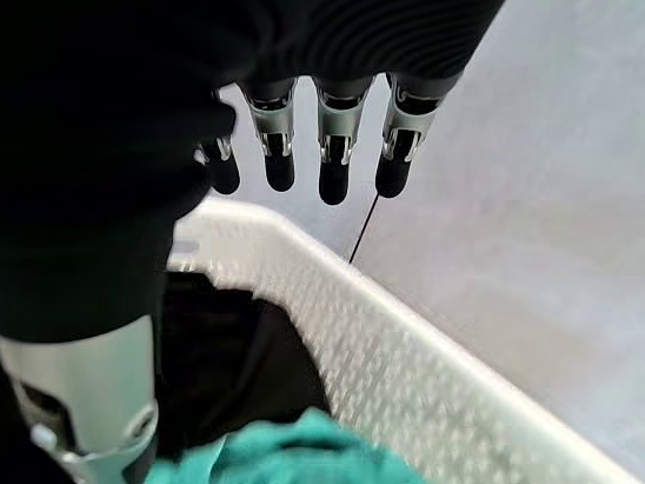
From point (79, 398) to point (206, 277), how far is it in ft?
0.97

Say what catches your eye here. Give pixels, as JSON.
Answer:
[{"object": "teal garment", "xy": [301, 479]}]

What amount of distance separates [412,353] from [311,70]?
0.26 metres

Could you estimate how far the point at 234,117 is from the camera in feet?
0.23

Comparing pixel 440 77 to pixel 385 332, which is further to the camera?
pixel 385 332

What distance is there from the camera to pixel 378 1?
2.81 inches

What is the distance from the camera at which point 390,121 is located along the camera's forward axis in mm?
139

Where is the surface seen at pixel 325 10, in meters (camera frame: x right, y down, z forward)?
(0.000, -0.041, 0.070)

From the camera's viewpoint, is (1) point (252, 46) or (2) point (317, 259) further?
(2) point (317, 259)

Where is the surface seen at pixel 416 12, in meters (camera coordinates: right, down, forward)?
(0.017, -0.043, 0.075)

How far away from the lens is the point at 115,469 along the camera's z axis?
0.07 meters

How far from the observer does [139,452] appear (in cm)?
7.6

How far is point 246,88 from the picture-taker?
135 mm

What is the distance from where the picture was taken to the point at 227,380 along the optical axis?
247 millimetres

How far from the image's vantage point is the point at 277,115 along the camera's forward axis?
15.0cm

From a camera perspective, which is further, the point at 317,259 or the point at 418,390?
the point at 317,259

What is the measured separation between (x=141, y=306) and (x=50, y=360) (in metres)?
0.02
